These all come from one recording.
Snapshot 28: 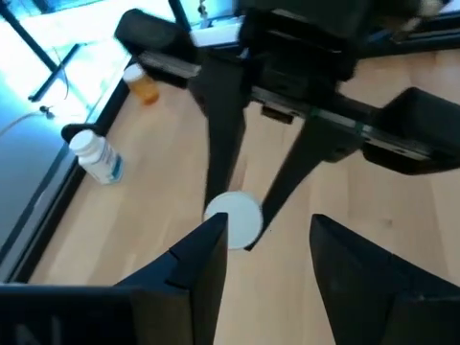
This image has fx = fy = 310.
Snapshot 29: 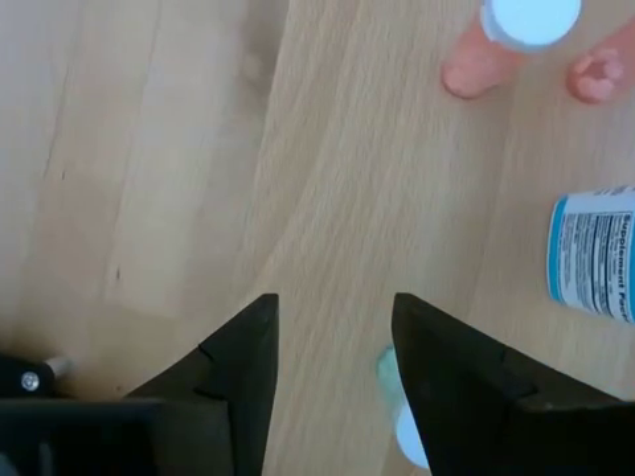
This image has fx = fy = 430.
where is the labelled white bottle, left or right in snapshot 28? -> left
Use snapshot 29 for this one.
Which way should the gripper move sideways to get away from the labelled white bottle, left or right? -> left
